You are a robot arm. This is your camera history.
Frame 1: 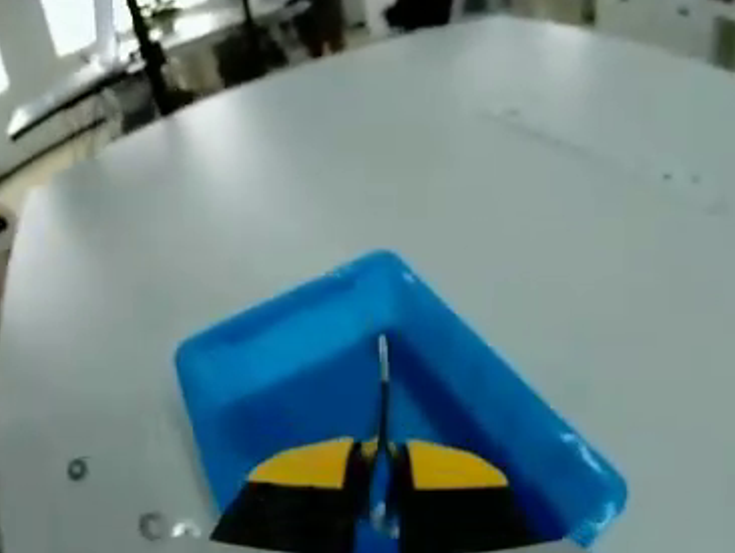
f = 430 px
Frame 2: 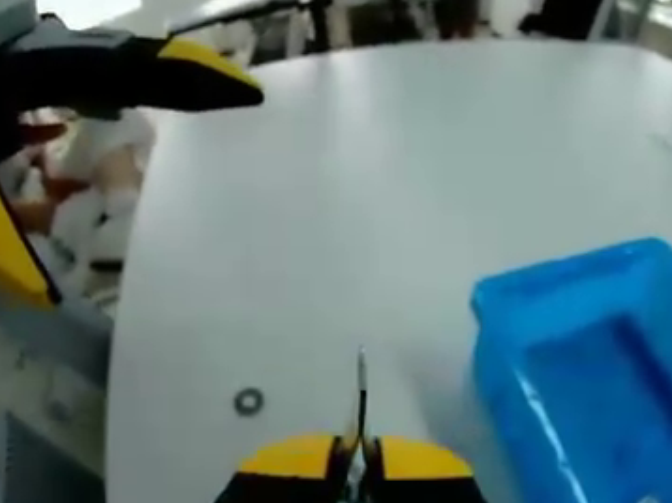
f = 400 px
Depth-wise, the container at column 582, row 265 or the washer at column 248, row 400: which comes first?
It's the container.
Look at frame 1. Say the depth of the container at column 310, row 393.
I'd estimate 8.8 inches.
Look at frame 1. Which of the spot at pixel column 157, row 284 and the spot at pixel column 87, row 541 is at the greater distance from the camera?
The spot at pixel column 157, row 284 is the farther one.
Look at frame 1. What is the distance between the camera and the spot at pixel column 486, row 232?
Looks like 12.0 inches.
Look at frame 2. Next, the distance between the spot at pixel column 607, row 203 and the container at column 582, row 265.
Estimated: 6.3 inches.
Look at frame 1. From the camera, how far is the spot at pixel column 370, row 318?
9.3 inches from the camera.
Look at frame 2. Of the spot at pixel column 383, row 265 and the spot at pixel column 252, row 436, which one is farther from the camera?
The spot at pixel column 383, row 265 is the more distant one.
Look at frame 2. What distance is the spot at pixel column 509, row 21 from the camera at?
About 119.8 inches.
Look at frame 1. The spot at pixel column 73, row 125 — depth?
117.0 inches or so.
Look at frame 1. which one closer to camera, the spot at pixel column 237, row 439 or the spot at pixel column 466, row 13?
The spot at pixel column 237, row 439 is closest.
